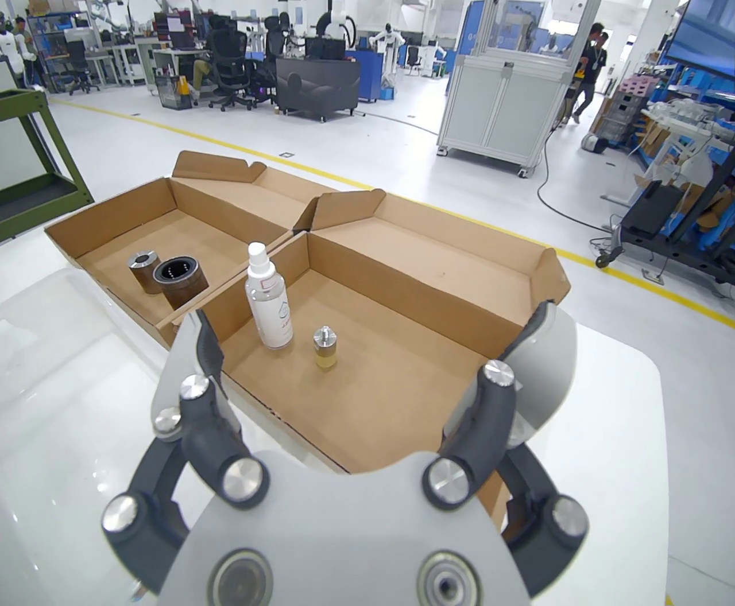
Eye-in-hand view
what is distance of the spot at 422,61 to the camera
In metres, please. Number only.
5.17
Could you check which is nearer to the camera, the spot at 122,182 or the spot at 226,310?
spot at 226,310
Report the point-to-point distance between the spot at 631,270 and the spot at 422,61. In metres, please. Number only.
5.77
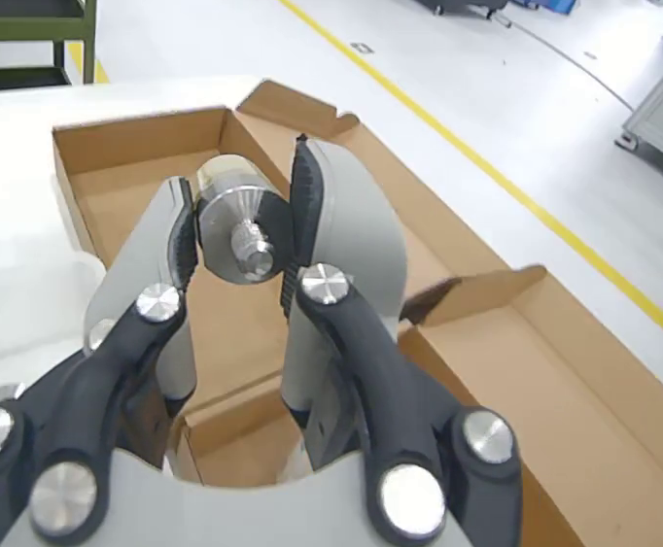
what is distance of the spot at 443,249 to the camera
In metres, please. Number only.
0.61
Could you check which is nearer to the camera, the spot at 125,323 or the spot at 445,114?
spot at 125,323
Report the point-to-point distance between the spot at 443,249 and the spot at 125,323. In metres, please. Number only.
0.56
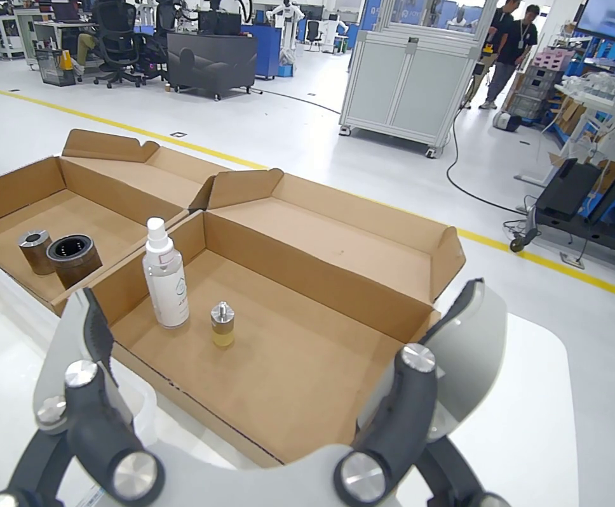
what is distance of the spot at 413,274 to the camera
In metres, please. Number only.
0.42
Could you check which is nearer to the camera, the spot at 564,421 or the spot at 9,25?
spot at 564,421
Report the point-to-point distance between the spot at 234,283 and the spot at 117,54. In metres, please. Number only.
4.65
